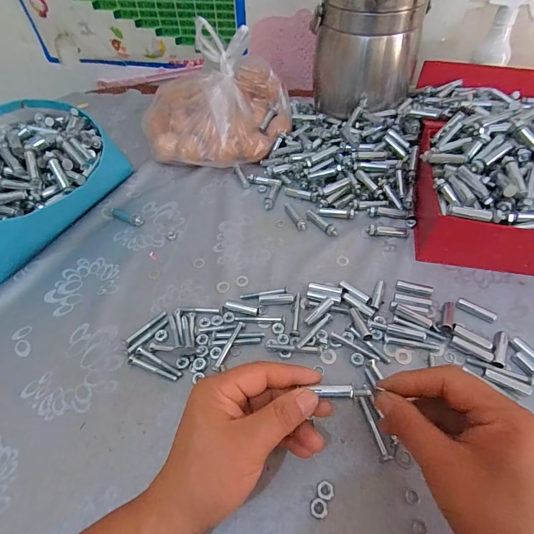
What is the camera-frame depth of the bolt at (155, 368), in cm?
34.9
